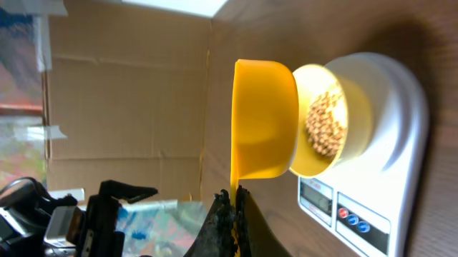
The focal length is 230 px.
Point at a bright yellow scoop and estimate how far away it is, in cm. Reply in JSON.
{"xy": [265, 93], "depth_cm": 10.3}
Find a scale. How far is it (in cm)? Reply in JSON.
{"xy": [356, 199], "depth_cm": 25.6}
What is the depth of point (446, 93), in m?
0.199
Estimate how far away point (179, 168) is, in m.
1.040
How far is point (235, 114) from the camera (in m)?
0.100
